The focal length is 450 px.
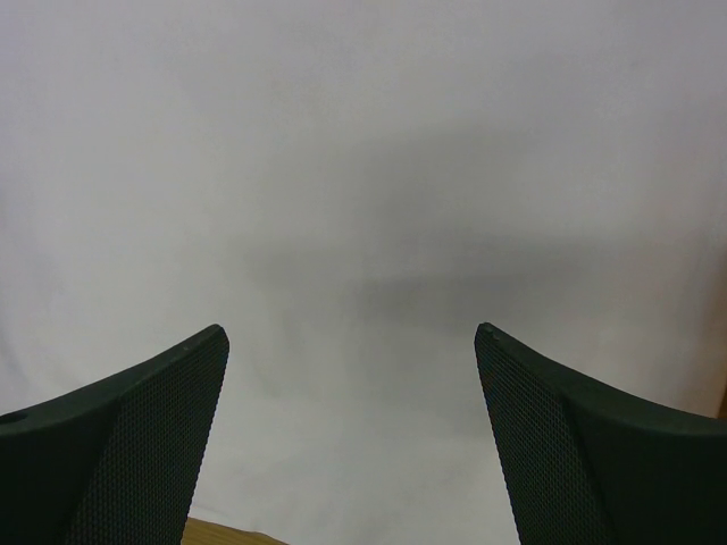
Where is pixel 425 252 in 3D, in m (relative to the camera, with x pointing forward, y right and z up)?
(0.196, 0.026, 0.010)

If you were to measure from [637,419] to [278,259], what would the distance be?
174mm

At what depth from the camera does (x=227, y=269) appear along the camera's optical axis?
0.227 metres

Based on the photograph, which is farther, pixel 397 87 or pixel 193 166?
pixel 193 166

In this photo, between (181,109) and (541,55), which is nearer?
(541,55)

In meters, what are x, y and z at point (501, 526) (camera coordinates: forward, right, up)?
(0.216, 0.066, -0.123)

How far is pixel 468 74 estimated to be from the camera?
175 millimetres

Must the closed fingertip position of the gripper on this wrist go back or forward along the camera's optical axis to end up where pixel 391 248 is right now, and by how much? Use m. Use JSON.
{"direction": "forward", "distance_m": 0.051}

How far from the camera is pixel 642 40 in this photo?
0.513 feet

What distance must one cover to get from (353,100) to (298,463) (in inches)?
7.42

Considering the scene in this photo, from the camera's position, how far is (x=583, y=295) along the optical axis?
0.596ft

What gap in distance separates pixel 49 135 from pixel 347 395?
21.3 centimetres

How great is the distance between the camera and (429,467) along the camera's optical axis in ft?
0.723

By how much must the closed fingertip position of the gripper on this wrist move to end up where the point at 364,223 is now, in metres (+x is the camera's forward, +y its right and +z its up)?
(0.052, 0.005, 0.043)

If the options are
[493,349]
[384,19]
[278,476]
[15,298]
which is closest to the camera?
[493,349]

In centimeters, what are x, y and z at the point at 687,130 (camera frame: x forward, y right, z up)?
(15.9, 11.6, 5.2)

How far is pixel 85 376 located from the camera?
10.79 inches

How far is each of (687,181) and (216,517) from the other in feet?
0.982

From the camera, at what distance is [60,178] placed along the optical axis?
0.245 meters

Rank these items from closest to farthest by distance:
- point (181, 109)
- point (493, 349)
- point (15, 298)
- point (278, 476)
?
point (493, 349)
point (181, 109)
point (278, 476)
point (15, 298)

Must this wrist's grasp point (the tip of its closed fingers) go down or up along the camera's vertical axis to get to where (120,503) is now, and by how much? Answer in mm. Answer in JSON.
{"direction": "down", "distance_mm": 25}

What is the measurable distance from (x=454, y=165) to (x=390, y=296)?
65 mm

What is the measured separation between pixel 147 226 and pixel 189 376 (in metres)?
0.146

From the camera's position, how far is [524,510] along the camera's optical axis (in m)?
0.105

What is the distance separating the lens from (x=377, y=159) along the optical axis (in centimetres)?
19.3

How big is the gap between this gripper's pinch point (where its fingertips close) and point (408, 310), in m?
0.061

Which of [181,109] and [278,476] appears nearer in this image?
[181,109]
